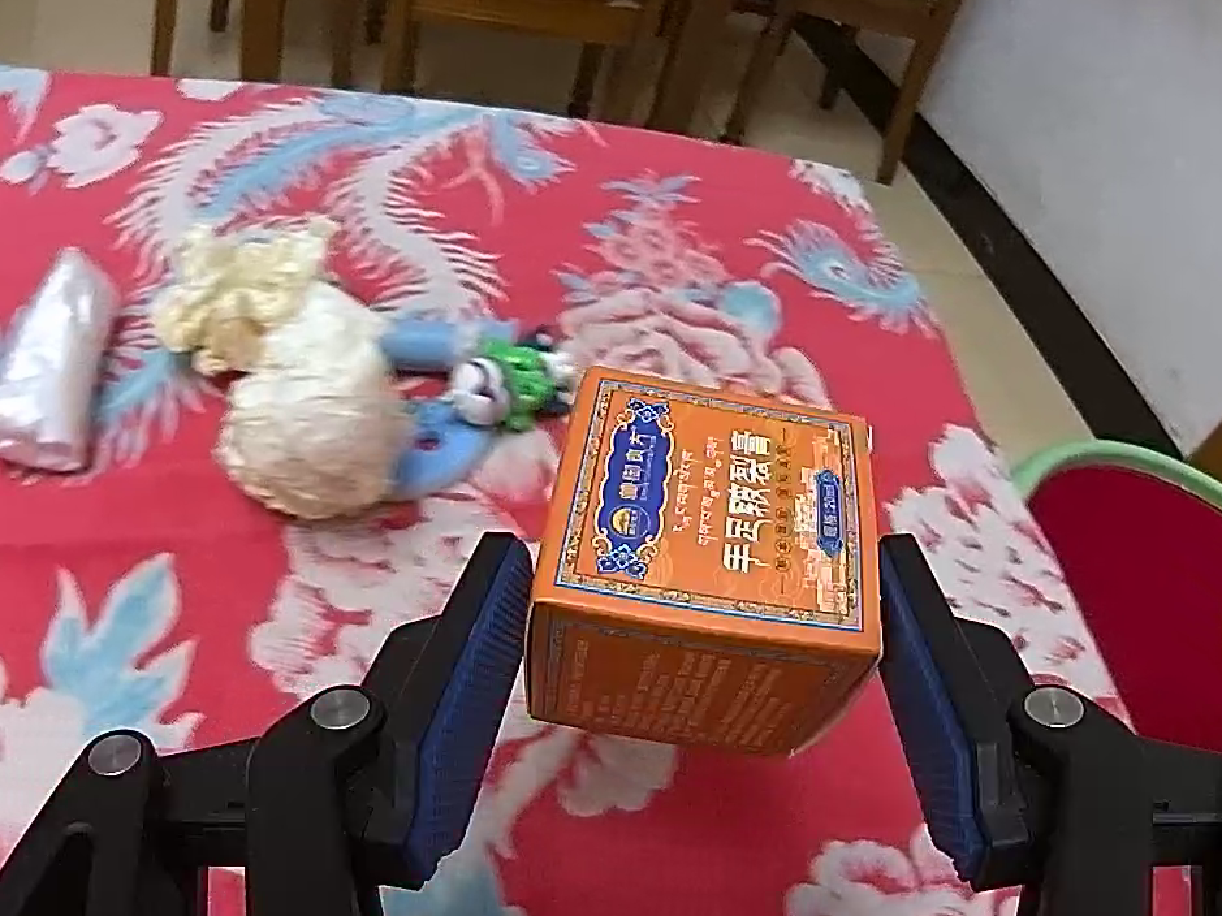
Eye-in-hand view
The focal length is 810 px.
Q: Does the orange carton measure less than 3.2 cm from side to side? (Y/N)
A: N
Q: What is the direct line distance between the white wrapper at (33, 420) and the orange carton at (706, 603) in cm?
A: 21.0 cm
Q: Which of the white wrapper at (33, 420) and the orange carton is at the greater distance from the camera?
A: The white wrapper
